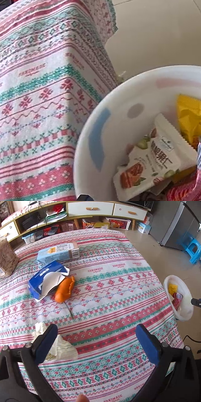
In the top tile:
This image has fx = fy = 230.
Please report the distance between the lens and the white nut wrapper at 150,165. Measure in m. The camera is 0.235 metres from the white nut wrapper at 150,165.
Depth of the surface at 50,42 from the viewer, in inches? Roughly 12.3 inches from the viewpoint.
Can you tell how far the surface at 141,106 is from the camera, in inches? Depth: 9.7 inches.
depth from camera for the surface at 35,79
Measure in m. 0.280 metres, roughly.
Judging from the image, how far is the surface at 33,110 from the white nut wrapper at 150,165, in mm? roughly 147 millimetres
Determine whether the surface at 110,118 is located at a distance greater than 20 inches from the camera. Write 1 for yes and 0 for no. 0
